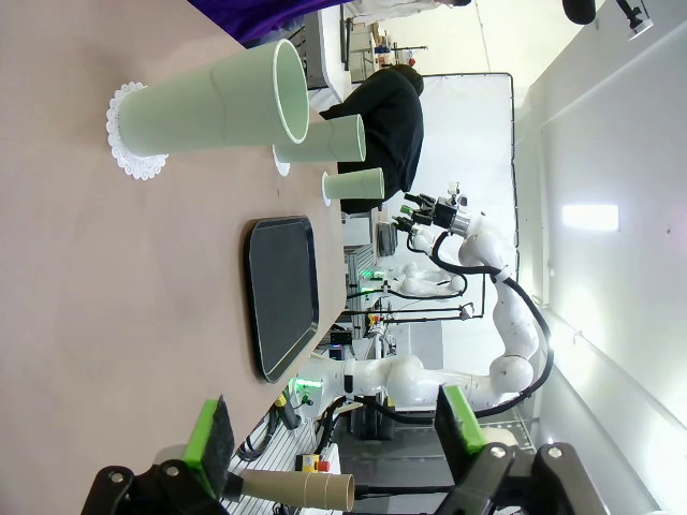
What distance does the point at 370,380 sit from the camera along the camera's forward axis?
3.665ft

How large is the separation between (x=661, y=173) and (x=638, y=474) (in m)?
1.96

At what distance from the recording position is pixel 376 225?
2.53m

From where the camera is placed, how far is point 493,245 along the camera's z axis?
106.1 cm

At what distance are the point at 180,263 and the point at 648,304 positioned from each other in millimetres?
2664

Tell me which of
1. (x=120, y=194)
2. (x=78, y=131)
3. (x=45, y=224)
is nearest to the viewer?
(x=45, y=224)

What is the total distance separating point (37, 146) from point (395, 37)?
16.917ft

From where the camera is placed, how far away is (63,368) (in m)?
0.23

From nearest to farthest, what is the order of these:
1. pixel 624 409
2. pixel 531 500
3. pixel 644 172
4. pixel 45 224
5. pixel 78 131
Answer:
1. pixel 531 500
2. pixel 45 224
3. pixel 78 131
4. pixel 644 172
5. pixel 624 409

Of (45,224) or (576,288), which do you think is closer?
(45,224)

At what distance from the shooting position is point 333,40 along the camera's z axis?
135.8 cm

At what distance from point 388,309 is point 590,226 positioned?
1843 mm

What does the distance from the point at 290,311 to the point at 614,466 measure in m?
2.89

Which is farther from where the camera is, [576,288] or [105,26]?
[576,288]

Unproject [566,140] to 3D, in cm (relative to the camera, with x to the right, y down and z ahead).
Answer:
(209.4, -114.0, 303.2)

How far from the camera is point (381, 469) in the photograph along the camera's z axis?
388.1cm

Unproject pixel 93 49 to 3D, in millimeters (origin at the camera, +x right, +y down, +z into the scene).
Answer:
(-208, -183, 249)

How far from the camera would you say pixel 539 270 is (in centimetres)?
394.2

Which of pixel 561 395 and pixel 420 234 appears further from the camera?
pixel 561 395

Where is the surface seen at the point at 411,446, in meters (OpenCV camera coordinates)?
(0.846, 2.109, 4.105)

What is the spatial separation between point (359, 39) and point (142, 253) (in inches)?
163.37

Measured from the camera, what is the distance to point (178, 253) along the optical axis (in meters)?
0.40

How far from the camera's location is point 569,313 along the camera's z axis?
10.605 feet
